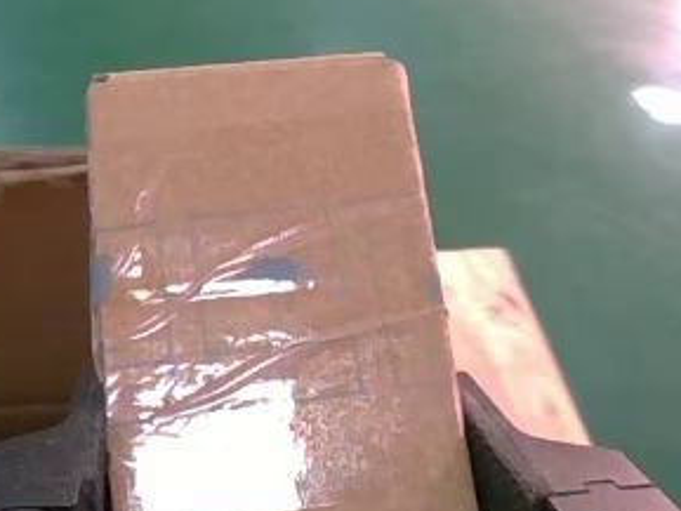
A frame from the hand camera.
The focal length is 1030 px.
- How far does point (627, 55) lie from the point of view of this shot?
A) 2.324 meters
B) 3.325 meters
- A) 2.324 meters
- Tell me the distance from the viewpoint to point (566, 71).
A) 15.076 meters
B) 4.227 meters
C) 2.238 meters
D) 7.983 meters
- C) 2.238 meters
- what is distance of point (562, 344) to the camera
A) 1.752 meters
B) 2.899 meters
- A) 1.752 meters
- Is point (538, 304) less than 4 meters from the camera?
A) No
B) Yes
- B) Yes
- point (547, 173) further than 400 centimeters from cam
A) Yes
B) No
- B) No
